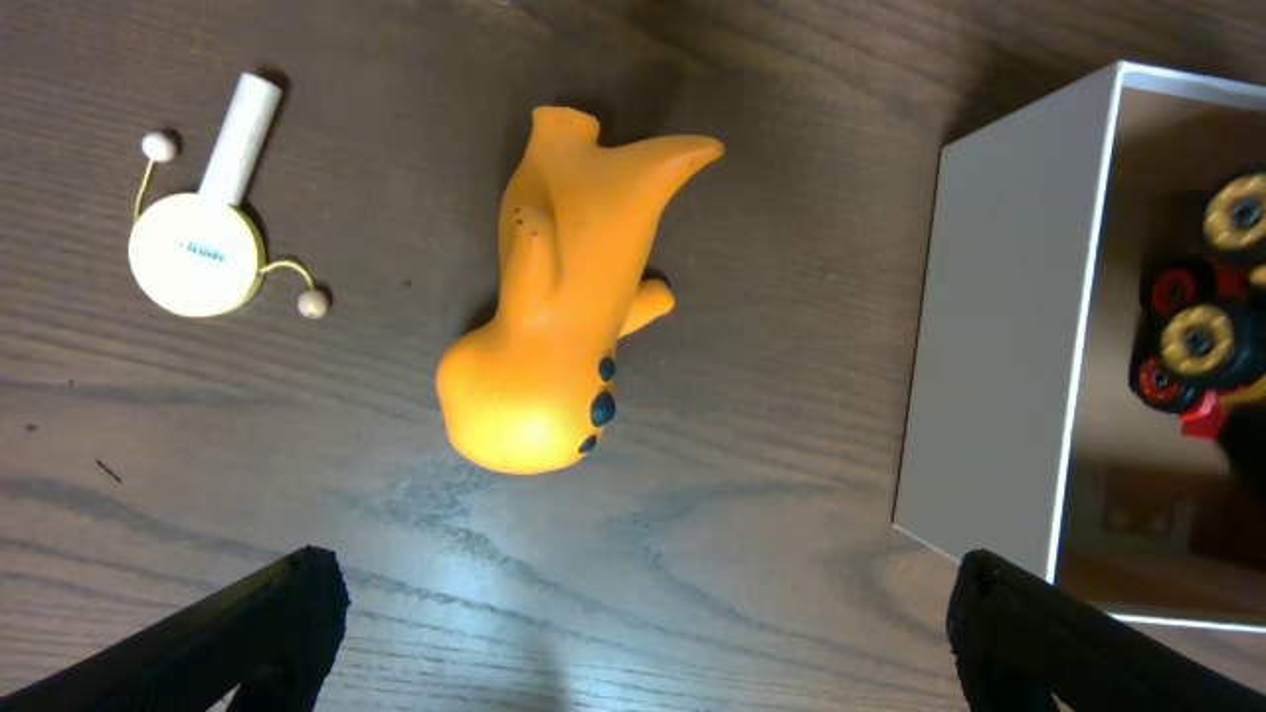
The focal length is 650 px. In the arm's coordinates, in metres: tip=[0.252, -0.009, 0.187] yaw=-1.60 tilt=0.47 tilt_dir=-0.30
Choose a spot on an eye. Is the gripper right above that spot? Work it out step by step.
Eye: at (604, 404)
Where the gripper would land: (580, 446)
Error right in the image: about 0.008 m
Error up in the image: about 0.016 m
Image right, in the arm's axes = (cos(yaw), sin(yaw)) = (cos(-1.60), sin(-1.60)) = (-0.029, -1.000)
Image up, in the arm's axes = (-sin(yaw), cos(yaw)) = (1.000, -0.029)
Move = error right * image right + error up * image up = 0.008 * (-0.029, -1.000) + 0.016 * (1.000, -0.029) = (0.016, -0.008) m
Target = tip + move = (0.252, -0.009) + (0.016, -0.008) = (0.268, -0.017) m
Distance to move = sqrt(0.016^2 + (-0.008)^2) = 0.018 m
Lined up (within 0.02 m)? 0.018 < 0.02, so yes
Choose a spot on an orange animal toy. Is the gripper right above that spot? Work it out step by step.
Orange animal toy: at (525, 378)
Where the gripper would land: (580, 446)
Error right in the image: about -0.021 m
Error up in the image: about 0.025 m
Image right, in the arm's axes = (cos(yaw), sin(yaw)) = (cos(-1.60), sin(-1.60)) = (-0.029, -1.000)
Image up, in the arm's axes = (-sin(yaw), cos(yaw)) = (1.000, -0.029)
Move = error right * image right + error up * image up = -0.021 * (-0.029, -1.000) + 0.025 * (1.000, -0.029) = (0.026, 0.020) m
Target = tip + move = (0.252, -0.009) + (0.026, 0.020) = (0.278, 0.011) m
Distance to move = sqrt(0.026^2 + 0.020^2) = 0.033 m
Lined up (within 0.02 m)? 0.033 >= 0.02, so no
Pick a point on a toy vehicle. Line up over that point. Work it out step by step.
Toy vehicle: at (1197, 358)
Where the gripper would land: (580, 446)
Error right in the image: about 0.281 m
Error up in the image: about 0.036 m
Image right, in the arm's axes = (cos(yaw), sin(yaw)) = (cos(-1.60), sin(-1.60)) = (-0.029, -1.000)
Image up, in the arm's axes = (-sin(yaw), cos(yaw)) = (1.000, -0.029)
Move = error right * image right + error up * image up = 0.281 * (-0.029, -1.000) + 0.036 * (1.000, -0.029) = (0.028, -0.282) m
Target = tip + move = (0.252, -0.009) + (0.028, -0.282) = (0.280, -0.291) m
Distance to move = sqrt(0.028^2 + (-0.282)^2) = 0.283 m
Already lined up (within 0.02 m)? 0.283 >= 0.02, so no
